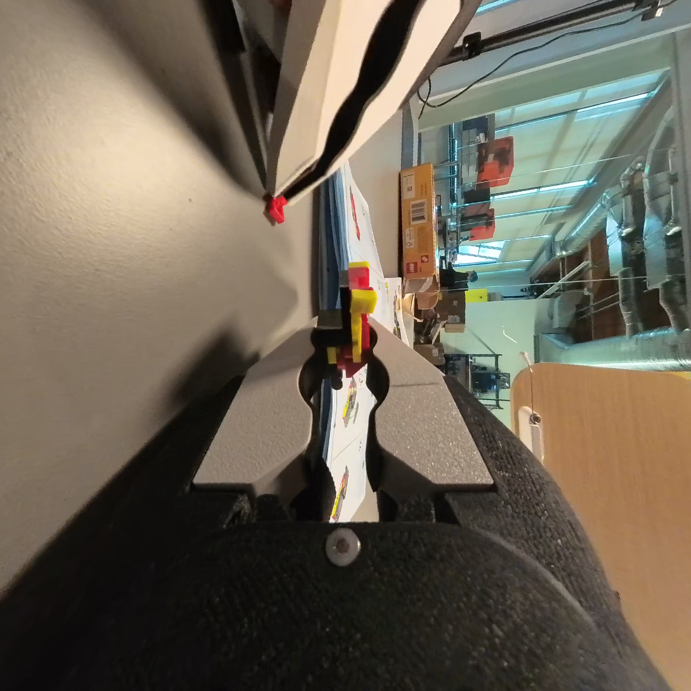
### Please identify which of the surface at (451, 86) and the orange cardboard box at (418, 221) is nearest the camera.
The orange cardboard box at (418, 221).

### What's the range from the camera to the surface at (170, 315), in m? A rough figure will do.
0.08 m.

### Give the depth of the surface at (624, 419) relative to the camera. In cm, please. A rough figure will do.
36 cm.

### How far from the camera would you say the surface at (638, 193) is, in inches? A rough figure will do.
128 in.

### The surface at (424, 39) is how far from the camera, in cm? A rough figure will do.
11 cm.

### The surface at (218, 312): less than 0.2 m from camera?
Yes.

